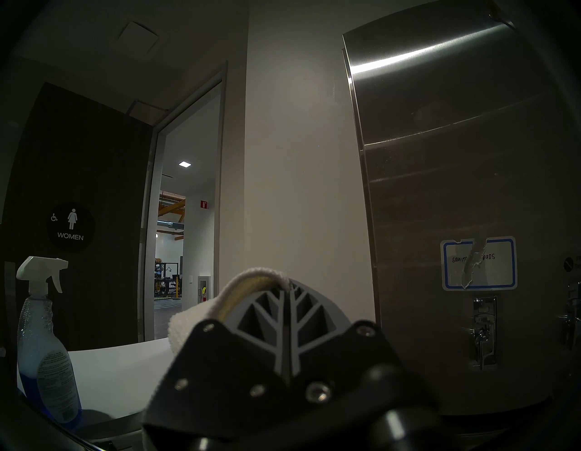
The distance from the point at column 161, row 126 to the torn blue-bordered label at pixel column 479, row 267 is 81.0 inches.
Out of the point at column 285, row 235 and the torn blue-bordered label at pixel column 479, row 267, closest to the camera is the torn blue-bordered label at pixel column 479, row 267.
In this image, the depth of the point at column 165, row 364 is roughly 20.8 inches.
